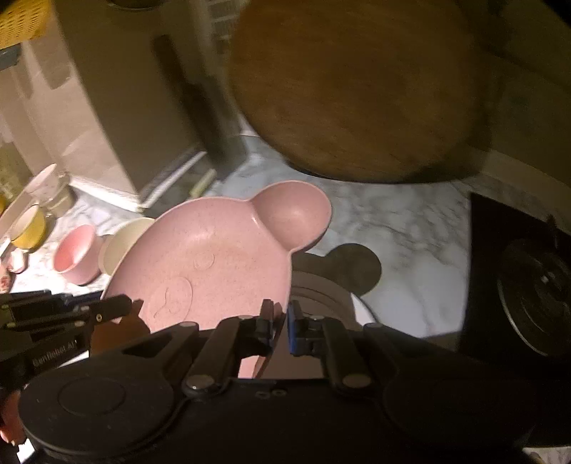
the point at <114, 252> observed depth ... 14.4 inches
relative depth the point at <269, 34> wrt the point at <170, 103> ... -4.4 inches
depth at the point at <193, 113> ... 15.9 inches
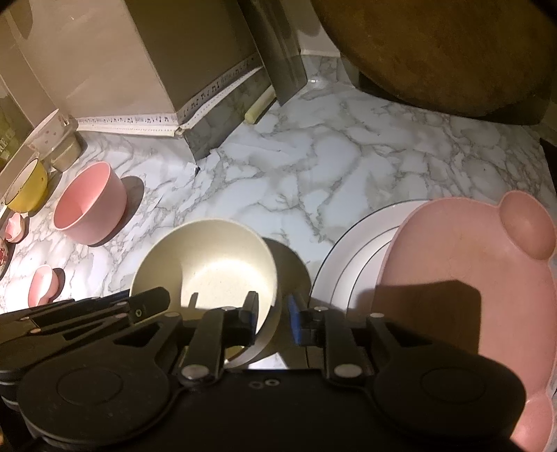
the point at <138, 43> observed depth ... 7.3 inches
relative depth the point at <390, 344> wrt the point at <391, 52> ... -7.2 inches
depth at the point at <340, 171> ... 10.7 inches
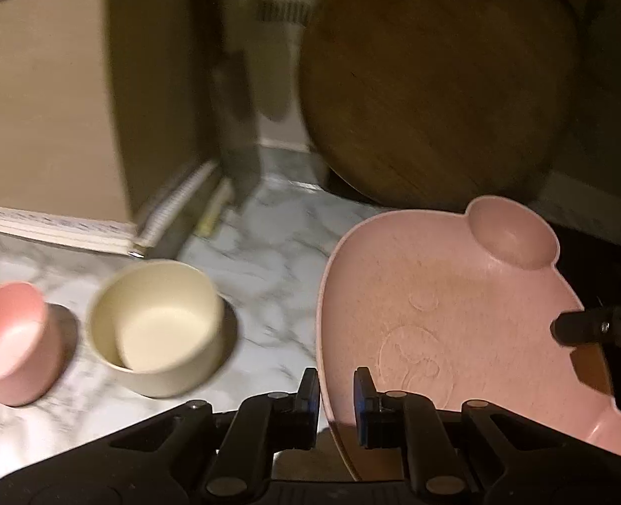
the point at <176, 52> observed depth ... 12.3 inches
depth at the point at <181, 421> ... 3.2 inches
